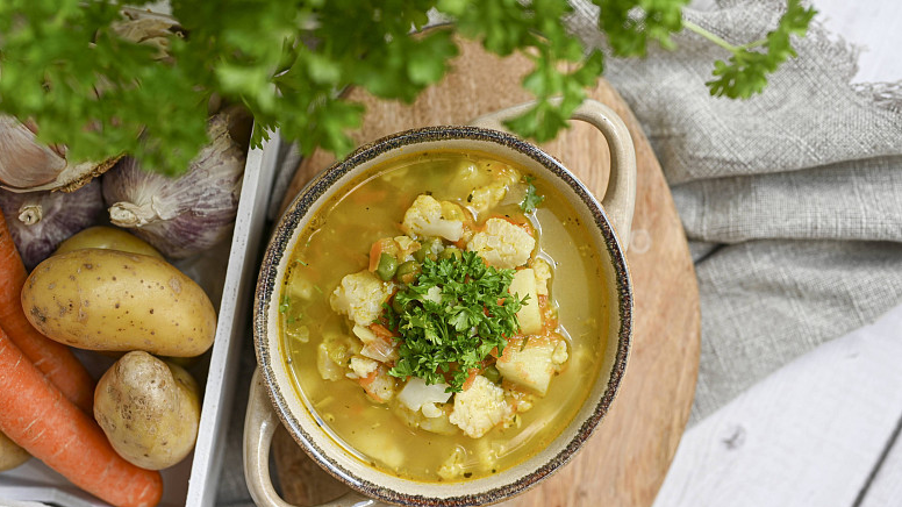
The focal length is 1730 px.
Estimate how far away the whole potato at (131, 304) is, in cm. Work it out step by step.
Endpoints: (20, 295), (215, 310)
Real size ≈ 8.1 cm
Size in pixels = √((215 − 20)² + (310 − 295)²) = 196 px
Distance from the camera = focal length × real size / size in pixels = 1730 × 8.1 / 196 = 71.5 cm
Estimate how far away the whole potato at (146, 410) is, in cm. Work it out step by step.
Endpoints: (145, 351), (145, 469)
Real size ≈ 4.9 cm
Size in pixels = 469 − 351 = 118 px
Distance from the camera = focal length × real size / size in pixels = 1730 × 4.9 / 118 = 71.8 cm
